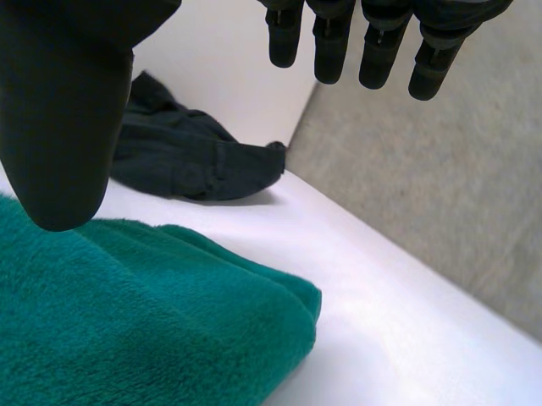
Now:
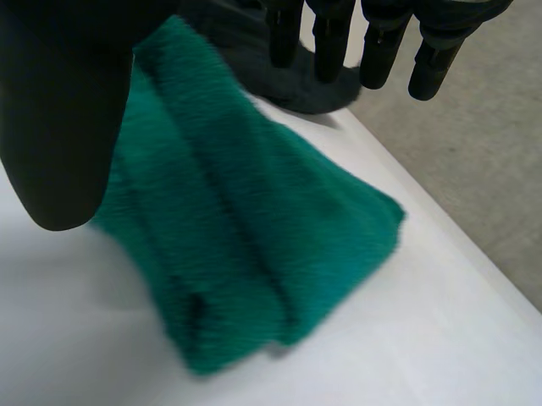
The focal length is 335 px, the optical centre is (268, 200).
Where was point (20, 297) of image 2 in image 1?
out of view
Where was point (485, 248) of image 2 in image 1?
[467, 288]
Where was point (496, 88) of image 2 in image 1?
[423, 126]
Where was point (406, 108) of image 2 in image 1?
[349, 163]
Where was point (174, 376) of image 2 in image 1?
out of view
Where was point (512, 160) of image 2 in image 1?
[461, 191]
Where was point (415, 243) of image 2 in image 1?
[368, 316]
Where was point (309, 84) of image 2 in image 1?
[222, 172]
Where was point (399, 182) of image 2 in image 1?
[355, 241]
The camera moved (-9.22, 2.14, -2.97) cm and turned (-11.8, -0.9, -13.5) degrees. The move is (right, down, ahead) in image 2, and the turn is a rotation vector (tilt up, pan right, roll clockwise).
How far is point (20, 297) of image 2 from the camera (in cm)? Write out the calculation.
In image 1: out of view, so can't triangulate
Depth by eye ≈ 14.3 cm
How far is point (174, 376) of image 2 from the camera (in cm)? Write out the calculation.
In image 1: out of view, so can't triangulate
Depth by eye ≈ 15.3 cm
